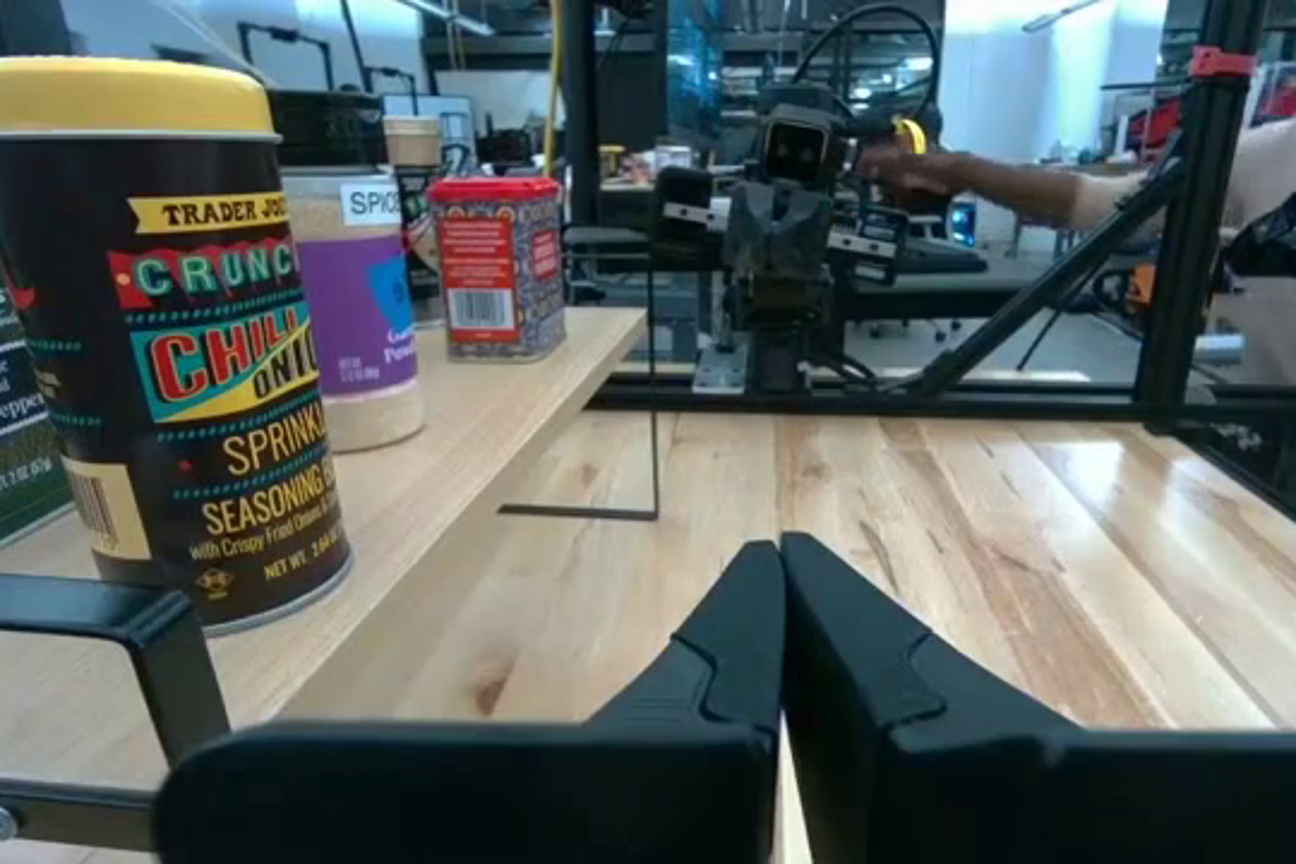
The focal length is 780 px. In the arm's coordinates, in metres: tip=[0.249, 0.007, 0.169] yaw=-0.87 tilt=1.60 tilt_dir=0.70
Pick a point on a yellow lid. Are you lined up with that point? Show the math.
Yellow lid: pixel (15, 94)
Where the gripper would land, going straight down: below the picture
Offset right in the picture: about -0.126 m
Offset up in the picture: about 0.040 m
Picture right, in the arm's axes = (cos(yaw), sin(yaw)) = (cos(-0.87), sin(-0.87)) = (0.645, -0.764)
Picture up, in the arm's axes = (-sin(yaw), cos(yaw)) = (0.764, 0.645)
Move = offset right * picture right + offset up * picture up = -0.126 * (0.645, -0.764) + 0.040 * (0.764, 0.645) = (-0.051, 0.122) m
Target = tip + move = (0.249, 0.007) + (-0.051, 0.122) = (0.198, 0.129) m
Distance to move = sqrt((-0.051)^2 + 0.122^2) = 0.132 m
Lined up (within 0.02 m)? 0.132 >= 0.02, so no
